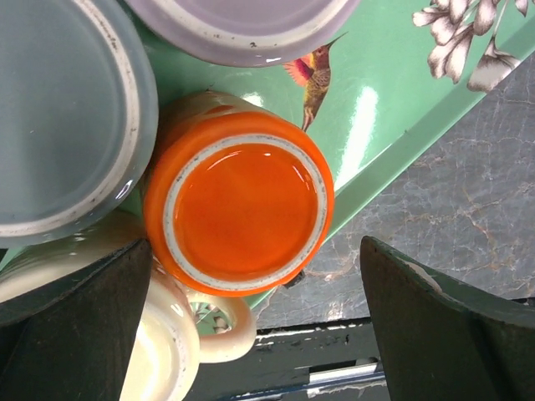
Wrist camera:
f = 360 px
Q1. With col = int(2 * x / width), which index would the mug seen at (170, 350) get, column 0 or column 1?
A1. column 0

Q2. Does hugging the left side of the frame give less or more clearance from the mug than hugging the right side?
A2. less

